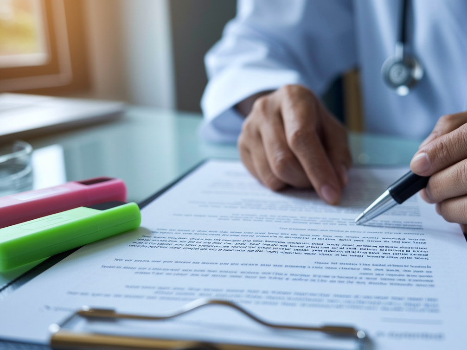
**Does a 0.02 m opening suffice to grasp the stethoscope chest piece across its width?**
no

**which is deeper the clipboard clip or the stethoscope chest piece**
the stethoscope chest piece

